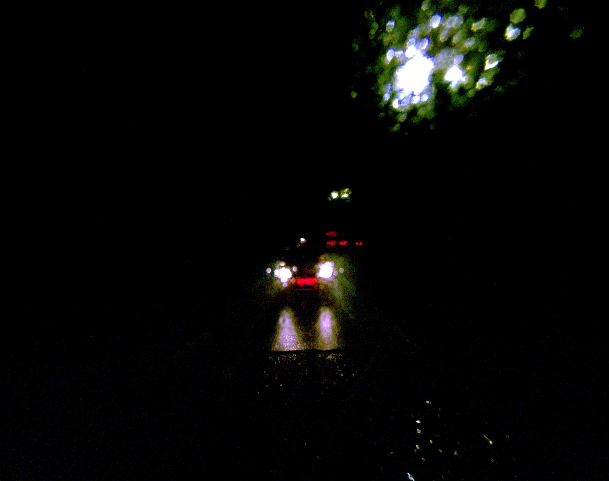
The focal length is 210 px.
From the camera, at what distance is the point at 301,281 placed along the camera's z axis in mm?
5836

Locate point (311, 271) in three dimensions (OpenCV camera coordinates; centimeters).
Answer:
(16, 82, 604)

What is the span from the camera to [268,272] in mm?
12211

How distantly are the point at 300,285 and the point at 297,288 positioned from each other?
126 millimetres

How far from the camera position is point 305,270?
19.5ft

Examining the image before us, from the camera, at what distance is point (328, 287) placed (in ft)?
19.9

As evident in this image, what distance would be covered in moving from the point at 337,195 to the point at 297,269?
36218 millimetres

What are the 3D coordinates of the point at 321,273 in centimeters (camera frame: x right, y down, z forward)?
(45, 89, 619)

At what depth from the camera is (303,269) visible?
6003 mm

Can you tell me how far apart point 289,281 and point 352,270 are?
20.1ft

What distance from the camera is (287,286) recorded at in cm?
590

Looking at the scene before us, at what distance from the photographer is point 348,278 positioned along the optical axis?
9.28 meters

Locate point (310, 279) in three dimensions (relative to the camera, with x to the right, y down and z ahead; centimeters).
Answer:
(13, 101, 589)

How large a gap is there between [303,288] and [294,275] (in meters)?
0.44

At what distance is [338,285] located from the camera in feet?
26.0

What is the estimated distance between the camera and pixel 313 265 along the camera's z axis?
5.95 m
